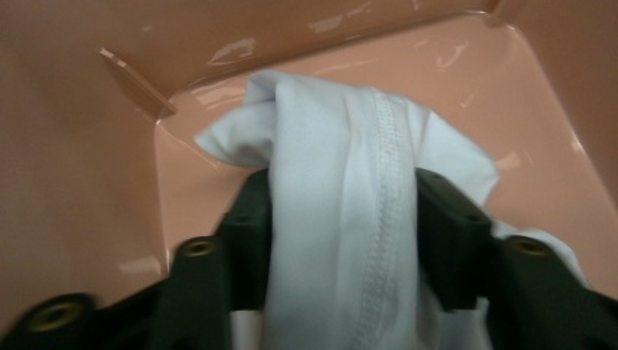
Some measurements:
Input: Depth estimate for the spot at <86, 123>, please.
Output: 4.2 inches
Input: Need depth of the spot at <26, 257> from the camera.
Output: 3.1 inches
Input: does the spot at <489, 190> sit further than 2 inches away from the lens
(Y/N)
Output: Y
